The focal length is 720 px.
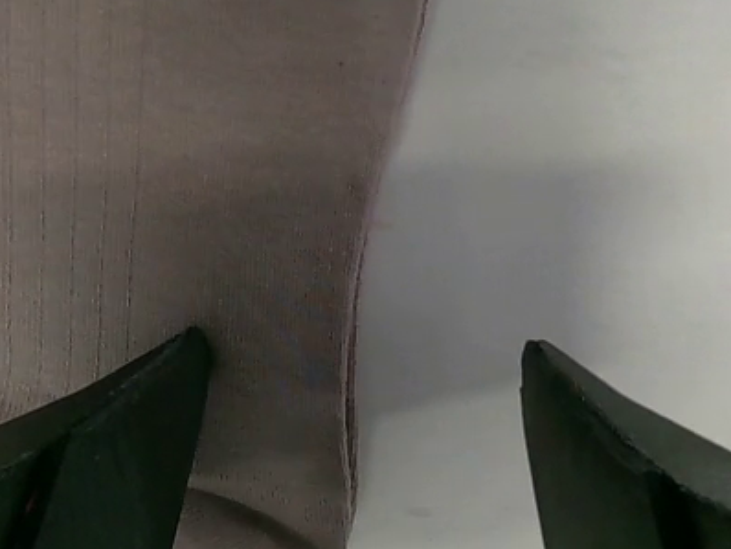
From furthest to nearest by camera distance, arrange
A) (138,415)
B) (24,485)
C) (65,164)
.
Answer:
1. (65,164)
2. (138,415)
3. (24,485)

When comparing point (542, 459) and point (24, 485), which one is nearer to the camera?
point (24, 485)

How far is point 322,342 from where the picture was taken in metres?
0.155

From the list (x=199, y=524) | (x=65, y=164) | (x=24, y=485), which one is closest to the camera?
(x=24, y=485)

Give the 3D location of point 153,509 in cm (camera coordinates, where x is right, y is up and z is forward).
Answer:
(-3.5, -3.9, 12.0)

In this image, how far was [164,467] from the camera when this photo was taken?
0.408ft

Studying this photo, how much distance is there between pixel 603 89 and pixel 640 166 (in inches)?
0.80

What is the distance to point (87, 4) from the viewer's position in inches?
5.03

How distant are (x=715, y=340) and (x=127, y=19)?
6.06 inches

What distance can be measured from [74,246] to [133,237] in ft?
0.036

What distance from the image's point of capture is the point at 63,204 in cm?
13.7

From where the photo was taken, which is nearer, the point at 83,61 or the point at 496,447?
the point at 83,61

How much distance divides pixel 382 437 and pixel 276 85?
0.084 meters

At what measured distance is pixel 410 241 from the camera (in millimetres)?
155

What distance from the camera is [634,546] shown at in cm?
8.0

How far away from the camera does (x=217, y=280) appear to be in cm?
14.8

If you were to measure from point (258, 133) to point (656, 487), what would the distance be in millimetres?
97

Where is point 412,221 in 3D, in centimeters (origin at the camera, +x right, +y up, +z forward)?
(1.0, 1.1, 15.4)

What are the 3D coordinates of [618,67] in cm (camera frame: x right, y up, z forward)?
(5.4, 4.5, 15.2)

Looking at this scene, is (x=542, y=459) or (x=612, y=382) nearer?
(x=542, y=459)

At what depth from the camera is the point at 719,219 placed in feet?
0.552

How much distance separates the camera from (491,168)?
0.154 m

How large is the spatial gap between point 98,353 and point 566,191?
0.345ft
